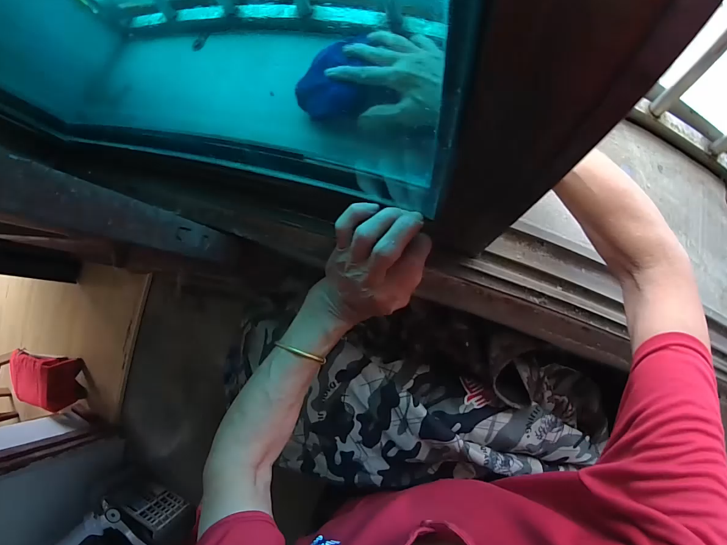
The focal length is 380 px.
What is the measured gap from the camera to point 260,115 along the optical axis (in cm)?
40.3

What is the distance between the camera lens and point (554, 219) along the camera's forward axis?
1.159 feet

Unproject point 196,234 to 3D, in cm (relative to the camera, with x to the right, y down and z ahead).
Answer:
(-15.5, -3.7, 32.8)

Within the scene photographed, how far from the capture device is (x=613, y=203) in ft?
0.777

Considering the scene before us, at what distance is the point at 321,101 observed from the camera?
0.362m

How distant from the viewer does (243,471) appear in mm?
311

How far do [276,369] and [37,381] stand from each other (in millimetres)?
1523

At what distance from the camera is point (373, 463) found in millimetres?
449

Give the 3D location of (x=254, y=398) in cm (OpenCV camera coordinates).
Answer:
(-10.4, 12.2, 34.0)

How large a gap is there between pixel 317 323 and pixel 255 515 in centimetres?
19.6

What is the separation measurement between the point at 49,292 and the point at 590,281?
84.10 inches

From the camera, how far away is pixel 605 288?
33.3cm

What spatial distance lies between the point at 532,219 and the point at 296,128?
0.862ft

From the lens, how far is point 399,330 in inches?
20.36

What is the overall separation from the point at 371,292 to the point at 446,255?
8.6 cm

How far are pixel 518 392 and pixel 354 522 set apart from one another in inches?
9.15

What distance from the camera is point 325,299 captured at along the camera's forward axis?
378mm

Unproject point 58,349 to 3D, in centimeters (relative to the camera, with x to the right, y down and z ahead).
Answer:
(-154.5, 38.6, 143.3)
